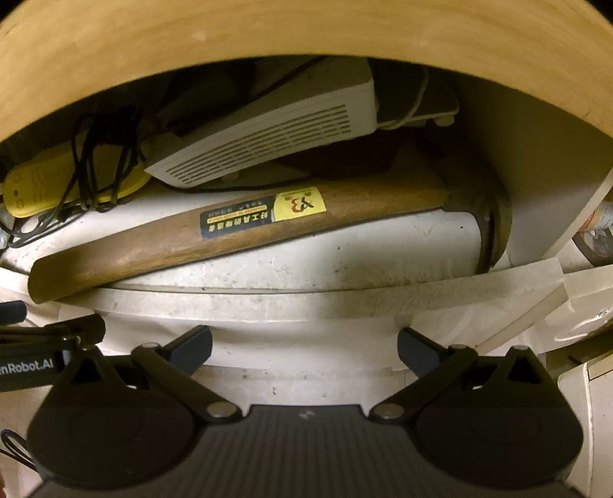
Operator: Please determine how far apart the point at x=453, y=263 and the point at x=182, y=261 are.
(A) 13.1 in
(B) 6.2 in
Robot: (B) 6.2 in
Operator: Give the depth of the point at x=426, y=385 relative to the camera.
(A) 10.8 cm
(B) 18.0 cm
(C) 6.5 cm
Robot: (C) 6.5 cm
